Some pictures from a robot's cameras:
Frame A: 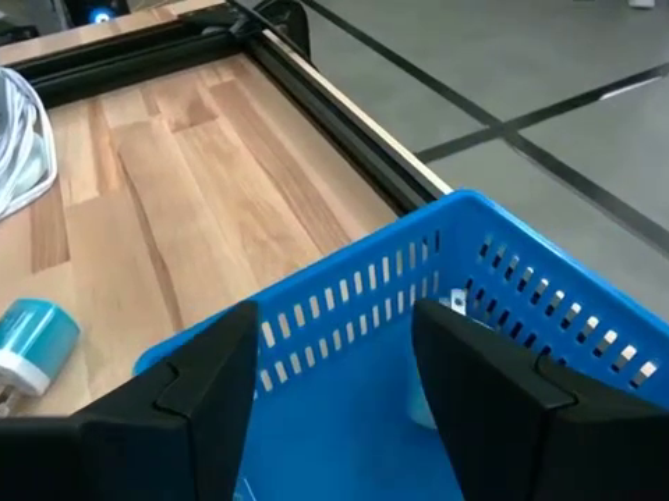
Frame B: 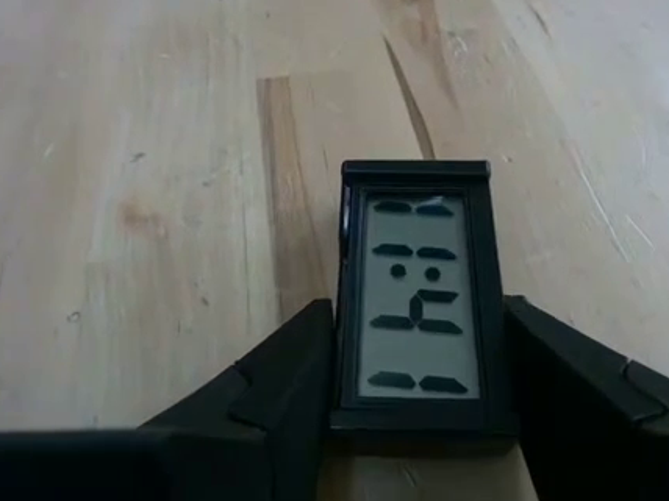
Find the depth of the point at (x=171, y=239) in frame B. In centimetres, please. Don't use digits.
thirteen centimetres
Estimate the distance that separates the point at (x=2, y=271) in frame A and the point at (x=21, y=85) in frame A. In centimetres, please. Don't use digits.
fifteen centimetres
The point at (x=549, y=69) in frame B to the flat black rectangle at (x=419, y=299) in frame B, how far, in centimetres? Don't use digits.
ten centimetres
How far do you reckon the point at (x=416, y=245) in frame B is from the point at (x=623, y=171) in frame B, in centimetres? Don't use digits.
seven centimetres
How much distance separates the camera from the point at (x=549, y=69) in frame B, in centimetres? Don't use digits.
sixteen centimetres
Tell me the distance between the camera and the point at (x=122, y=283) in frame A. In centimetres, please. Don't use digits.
twenty-five centimetres
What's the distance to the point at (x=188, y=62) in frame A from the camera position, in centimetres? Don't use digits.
forty-two centimetres
